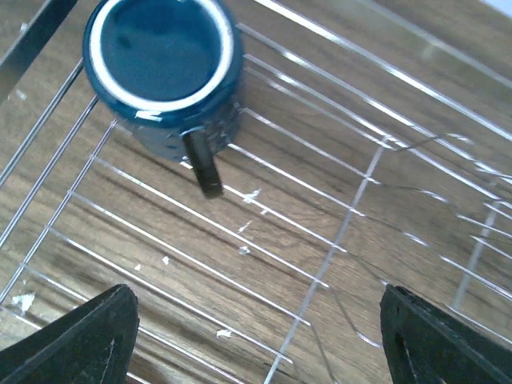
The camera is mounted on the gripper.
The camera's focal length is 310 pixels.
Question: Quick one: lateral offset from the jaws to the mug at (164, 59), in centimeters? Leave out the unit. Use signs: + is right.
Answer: -4.9

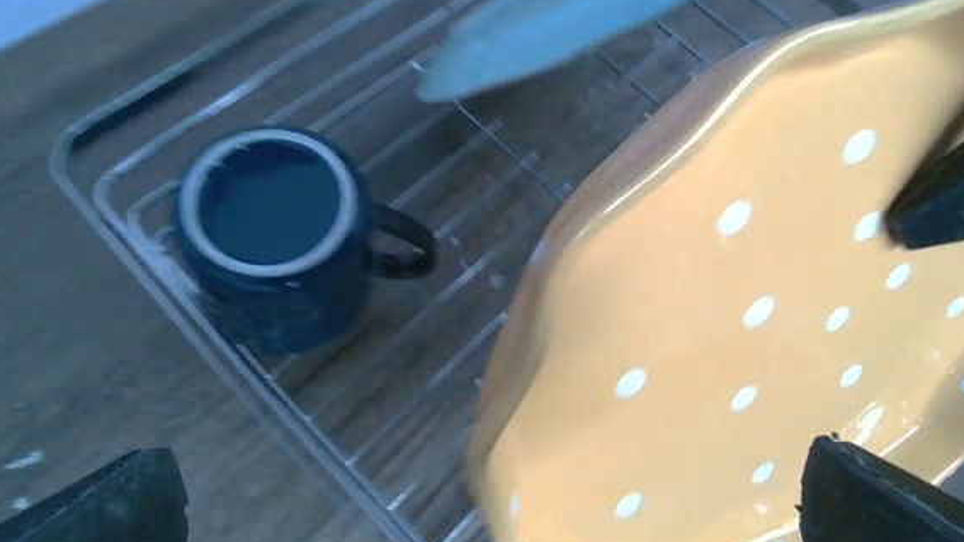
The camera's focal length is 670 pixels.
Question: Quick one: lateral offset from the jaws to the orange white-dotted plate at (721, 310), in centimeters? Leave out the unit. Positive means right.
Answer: 5.6

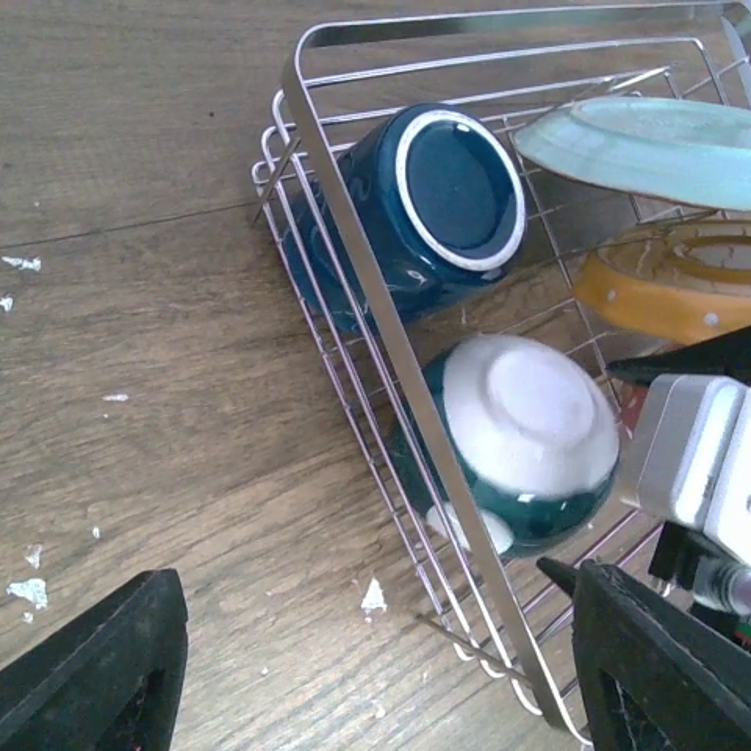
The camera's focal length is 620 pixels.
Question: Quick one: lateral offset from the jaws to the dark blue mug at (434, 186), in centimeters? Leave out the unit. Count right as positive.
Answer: 2.3

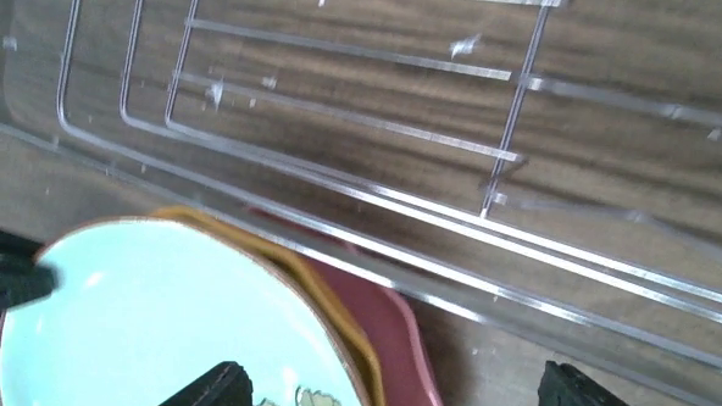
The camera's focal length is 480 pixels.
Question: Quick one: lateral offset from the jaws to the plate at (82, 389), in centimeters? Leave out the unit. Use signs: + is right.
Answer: -16.4

